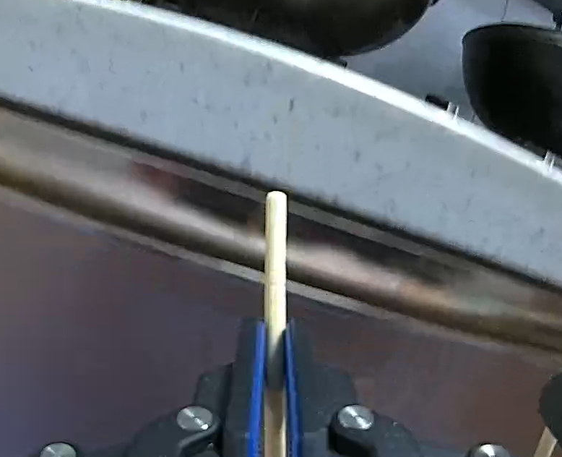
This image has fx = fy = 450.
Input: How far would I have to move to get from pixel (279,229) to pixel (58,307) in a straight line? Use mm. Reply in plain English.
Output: A string stretched from pixel (279,229) to pixel (58,307) would measure 104 mm.
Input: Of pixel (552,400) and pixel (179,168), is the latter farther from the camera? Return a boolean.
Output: true
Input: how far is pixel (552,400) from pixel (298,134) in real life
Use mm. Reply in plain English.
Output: The real-world distance between pixel (298,134) and pixel (552,400) is approximately 120 mm.
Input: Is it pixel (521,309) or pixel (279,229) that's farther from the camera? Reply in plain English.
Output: Of pixel (521,309) and pixel (279,229), the more remote from the camera is pixel (521,309).
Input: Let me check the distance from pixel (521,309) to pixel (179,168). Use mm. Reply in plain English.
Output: The distance from pixel (521,309) to pixel (179,168) is 159 mm.
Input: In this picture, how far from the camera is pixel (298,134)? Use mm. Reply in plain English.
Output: From the viewpoint of this photo, pixel (298,134) is 147 mm away.
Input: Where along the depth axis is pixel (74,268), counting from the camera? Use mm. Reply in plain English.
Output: The distance between the lens and pixel (74,268) is 164 mm.
